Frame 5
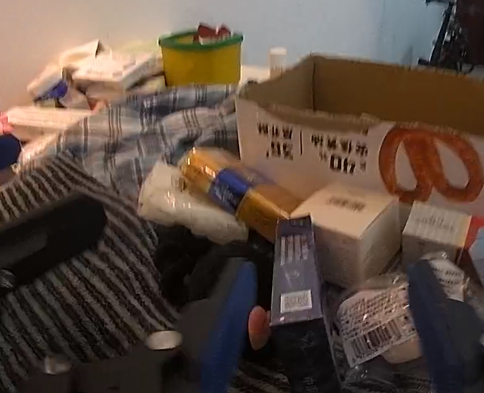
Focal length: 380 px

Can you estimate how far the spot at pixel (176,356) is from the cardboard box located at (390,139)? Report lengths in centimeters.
19.2 cm
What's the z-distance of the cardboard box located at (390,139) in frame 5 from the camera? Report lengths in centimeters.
22.1 cm
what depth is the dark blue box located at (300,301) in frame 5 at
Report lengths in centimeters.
14.3 cm
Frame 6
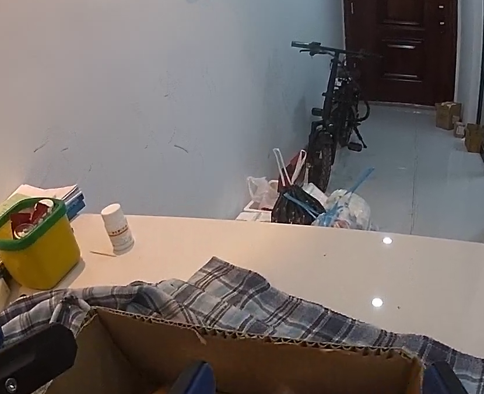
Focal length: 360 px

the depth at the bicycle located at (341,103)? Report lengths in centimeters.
218.6 cm
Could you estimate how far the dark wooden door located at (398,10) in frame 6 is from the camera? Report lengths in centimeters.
320.0 cm
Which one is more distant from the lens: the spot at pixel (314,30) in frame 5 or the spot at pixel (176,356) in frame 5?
The spot at pixel (314,30) in frame 5
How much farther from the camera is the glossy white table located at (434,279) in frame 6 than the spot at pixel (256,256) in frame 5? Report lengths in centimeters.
12.1 cm
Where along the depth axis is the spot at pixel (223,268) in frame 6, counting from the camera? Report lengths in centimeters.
39.4 cm
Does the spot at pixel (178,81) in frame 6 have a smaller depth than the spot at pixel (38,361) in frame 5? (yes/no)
No
